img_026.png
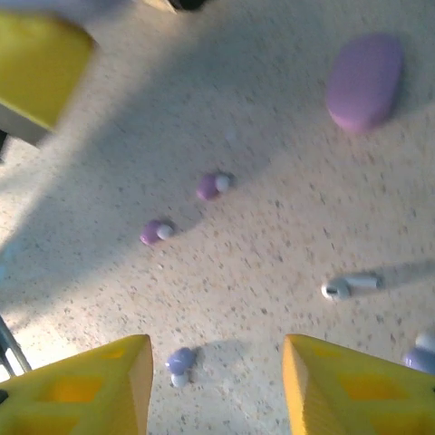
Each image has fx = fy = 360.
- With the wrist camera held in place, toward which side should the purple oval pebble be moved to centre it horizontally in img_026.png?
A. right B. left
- B
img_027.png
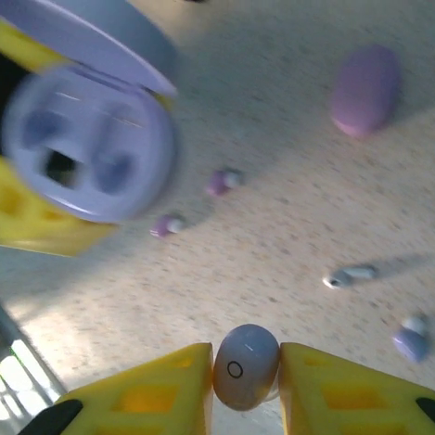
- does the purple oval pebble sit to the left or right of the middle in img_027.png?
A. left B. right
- B
